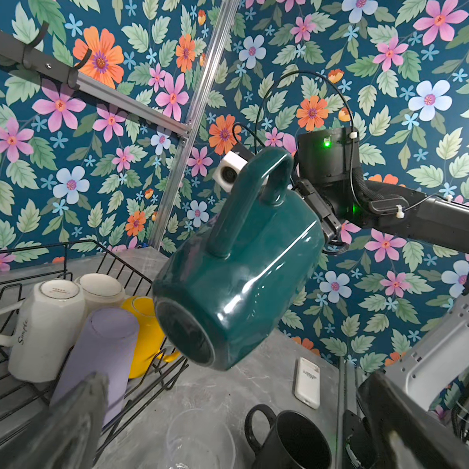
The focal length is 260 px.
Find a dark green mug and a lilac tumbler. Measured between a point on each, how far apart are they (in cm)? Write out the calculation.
Dark green mug: at (227, 285), depth ≈ 13.9 cm
Lilac tumbler: at (102, 352), depth ≈ 29.2 cm
Gap across the image ≈ 17.4 cm
Depth gap = 29.2 - 13.9 = 15.3 cm
Straight-line distance = √(gap across the image² + depth gap²) = √(17.4² + 15.3²) = 23.2 cm
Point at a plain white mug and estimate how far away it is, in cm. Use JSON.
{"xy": [50, 316], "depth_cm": 32.8}
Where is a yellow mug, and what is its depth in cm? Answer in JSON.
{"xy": [139, 305], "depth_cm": 41.5}
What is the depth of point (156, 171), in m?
0.858
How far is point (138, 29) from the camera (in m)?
0.599
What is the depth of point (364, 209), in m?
0.320
